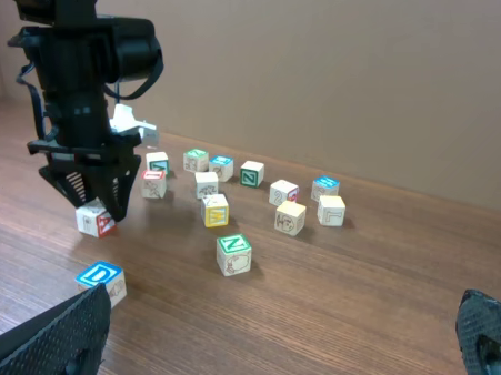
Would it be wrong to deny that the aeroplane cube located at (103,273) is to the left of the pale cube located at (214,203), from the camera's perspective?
yes

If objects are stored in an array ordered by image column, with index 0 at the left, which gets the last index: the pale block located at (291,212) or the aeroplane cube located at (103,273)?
the pale block

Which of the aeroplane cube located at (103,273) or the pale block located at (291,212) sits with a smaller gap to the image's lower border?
the aeroplane cube

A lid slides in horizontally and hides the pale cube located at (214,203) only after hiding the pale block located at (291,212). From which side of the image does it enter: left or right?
right

